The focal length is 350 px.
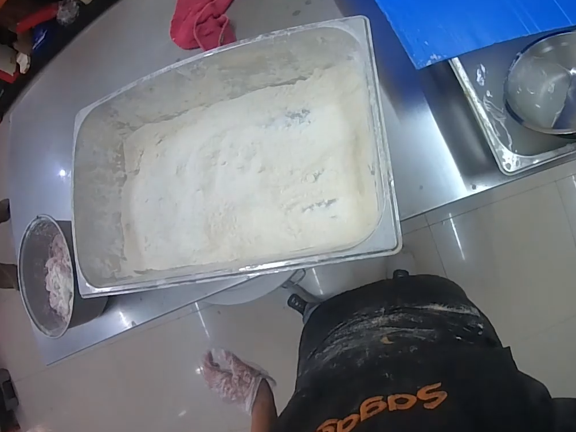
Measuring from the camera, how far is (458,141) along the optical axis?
0.527 m

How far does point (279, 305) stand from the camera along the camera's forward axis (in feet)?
4.782

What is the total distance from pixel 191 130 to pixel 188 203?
13.6 centimetres

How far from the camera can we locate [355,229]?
1.747 ft

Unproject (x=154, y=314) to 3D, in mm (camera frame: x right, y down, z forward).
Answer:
(-278, 184, 658)

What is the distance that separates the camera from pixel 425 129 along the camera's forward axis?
52.6 centimetres

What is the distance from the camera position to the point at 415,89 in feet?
1.751

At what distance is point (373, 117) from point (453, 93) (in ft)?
0.738

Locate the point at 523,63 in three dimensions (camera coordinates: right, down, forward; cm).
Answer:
(36.2, -26.8, 44.6)

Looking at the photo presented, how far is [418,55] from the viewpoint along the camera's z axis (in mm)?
438

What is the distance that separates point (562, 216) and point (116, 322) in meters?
1.644

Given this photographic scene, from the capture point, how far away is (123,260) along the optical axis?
0.645 meters

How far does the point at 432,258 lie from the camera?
1.305m

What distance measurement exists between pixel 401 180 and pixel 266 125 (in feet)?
0.813

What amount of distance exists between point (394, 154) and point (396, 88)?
11.6 cm

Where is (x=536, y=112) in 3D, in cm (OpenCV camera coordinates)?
(36.7, -17.4, 42.9)

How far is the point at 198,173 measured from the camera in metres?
0.608
